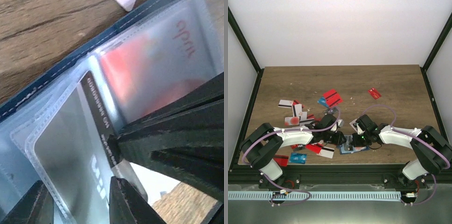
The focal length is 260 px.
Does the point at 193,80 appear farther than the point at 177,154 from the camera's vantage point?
Yes

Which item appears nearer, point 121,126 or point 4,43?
point 4,43

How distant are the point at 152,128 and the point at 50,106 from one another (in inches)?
1.81

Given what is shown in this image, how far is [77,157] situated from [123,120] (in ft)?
0.120

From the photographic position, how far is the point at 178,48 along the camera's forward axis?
0.153 meters

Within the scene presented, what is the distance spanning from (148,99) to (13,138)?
7.7cm

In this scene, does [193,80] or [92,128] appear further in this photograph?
[193,80]

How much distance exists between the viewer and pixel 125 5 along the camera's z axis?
5.48 inches

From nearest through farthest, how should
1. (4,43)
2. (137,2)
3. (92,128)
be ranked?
(4,43), (92,128), (137,2)

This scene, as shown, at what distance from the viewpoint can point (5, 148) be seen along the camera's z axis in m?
0.099

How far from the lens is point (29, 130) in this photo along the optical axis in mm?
99

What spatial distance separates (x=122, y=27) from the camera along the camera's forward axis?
0.137 metres

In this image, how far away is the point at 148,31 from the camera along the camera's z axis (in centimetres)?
13.5

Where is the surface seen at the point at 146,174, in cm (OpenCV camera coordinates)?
(1.9, 3.5, 15.0)

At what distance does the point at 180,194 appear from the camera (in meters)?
0.191

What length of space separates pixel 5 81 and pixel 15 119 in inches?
0.62

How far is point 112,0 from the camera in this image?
13.4cm

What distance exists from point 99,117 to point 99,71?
0.022m

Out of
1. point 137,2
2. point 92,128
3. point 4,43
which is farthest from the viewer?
point 137,2

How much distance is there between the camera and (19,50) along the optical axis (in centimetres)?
10.4

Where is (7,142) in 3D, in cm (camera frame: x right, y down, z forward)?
(-4.1, 1.2, 9.9)

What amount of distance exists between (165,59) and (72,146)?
0.244ft

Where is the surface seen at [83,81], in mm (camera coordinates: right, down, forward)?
(-13, -14, 116)
